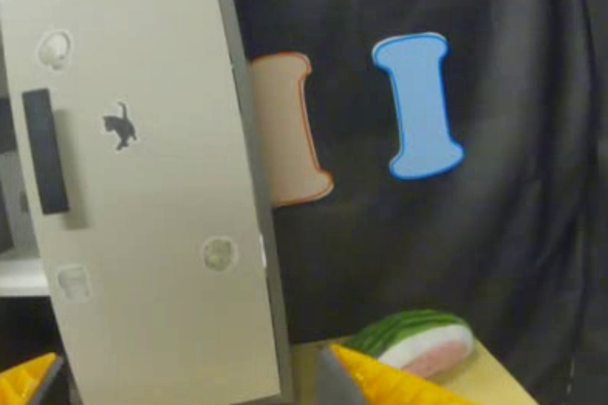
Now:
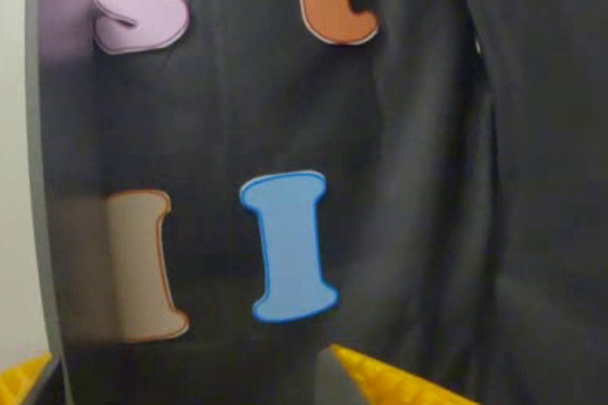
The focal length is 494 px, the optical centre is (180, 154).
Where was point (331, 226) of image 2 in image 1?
[455, 85]
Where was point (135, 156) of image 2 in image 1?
[270, 25]
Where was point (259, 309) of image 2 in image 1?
[395, 167]
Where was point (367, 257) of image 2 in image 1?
[486, 117]
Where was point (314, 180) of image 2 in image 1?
[437, 41]
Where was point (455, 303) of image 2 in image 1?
[562, 165]
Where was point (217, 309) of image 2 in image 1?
[357, 168]
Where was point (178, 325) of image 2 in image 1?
[323, 185]
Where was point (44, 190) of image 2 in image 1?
[239, 37]
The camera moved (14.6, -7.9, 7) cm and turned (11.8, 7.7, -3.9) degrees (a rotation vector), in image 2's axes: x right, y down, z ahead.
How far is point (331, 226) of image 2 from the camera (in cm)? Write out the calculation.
Same point in image 1: (455, 85)
Lens distortion: too large to triangulate
Depth ~ 88.2 cm
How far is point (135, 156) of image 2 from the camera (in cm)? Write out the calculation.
Same point in image 1: (270, 25)
Lens distortion: too large to triangulate
Depth ~ 88.8 cm
